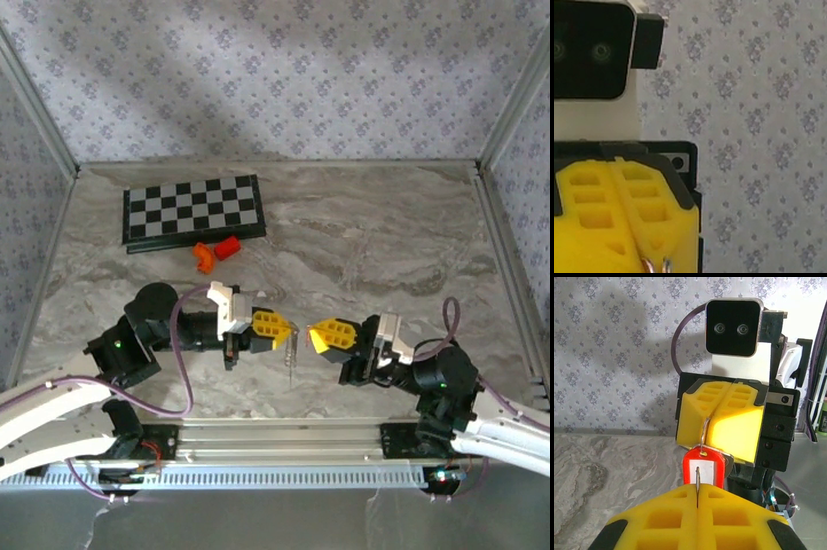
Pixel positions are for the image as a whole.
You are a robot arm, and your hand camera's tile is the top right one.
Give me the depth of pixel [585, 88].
0.190m
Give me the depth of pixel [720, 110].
0.824m
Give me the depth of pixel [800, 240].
0.897m
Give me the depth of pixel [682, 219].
0.152m
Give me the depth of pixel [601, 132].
0.205m
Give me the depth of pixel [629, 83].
0.199m
